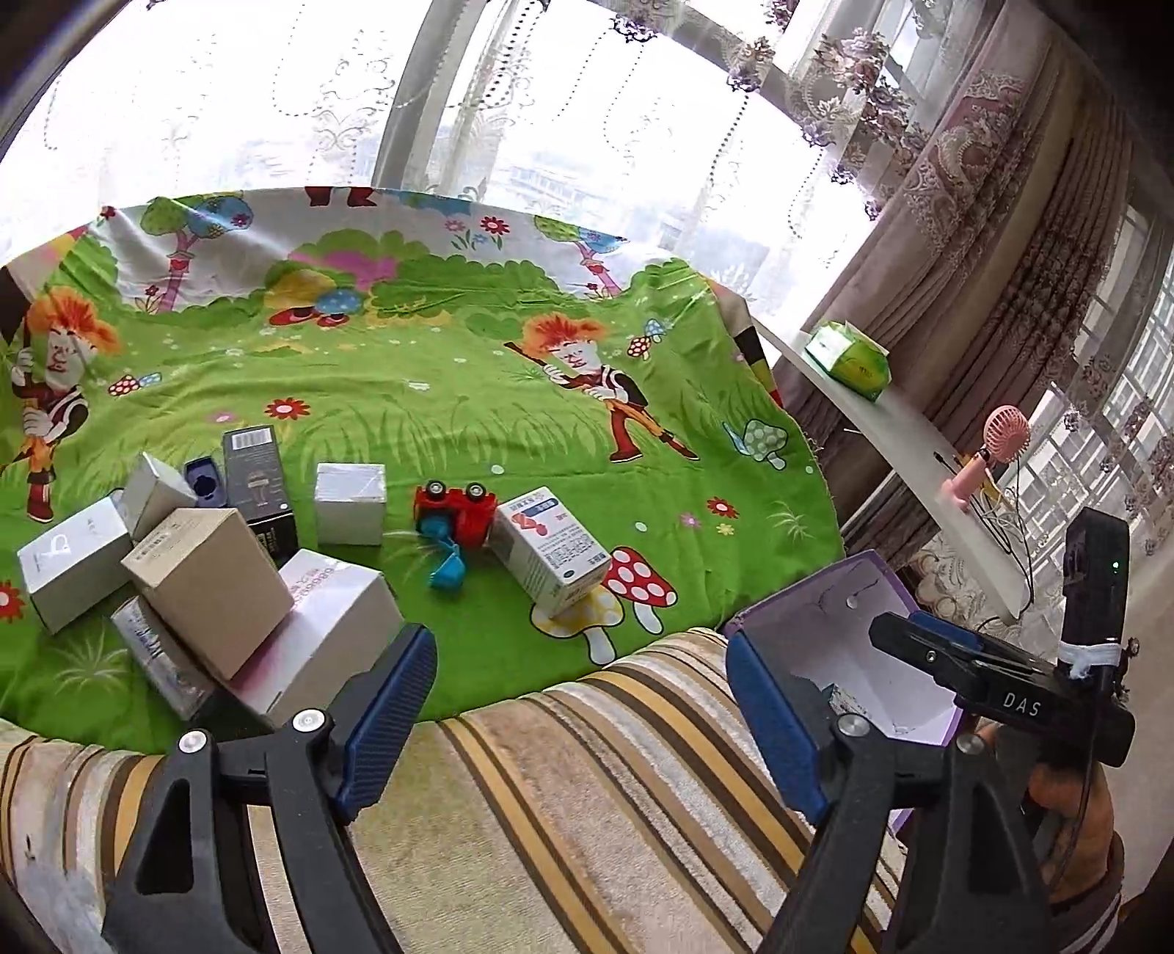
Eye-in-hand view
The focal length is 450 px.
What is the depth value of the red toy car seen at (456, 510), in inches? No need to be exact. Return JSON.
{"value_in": 11}
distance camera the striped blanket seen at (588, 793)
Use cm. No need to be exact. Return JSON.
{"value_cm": 15}
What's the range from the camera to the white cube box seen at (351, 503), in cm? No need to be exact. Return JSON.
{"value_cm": 24}
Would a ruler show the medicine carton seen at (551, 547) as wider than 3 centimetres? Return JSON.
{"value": true}
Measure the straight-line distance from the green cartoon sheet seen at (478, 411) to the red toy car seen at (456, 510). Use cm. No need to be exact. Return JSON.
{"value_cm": 15}
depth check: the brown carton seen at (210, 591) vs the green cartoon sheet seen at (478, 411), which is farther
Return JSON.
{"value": "green cartoon sheet"}
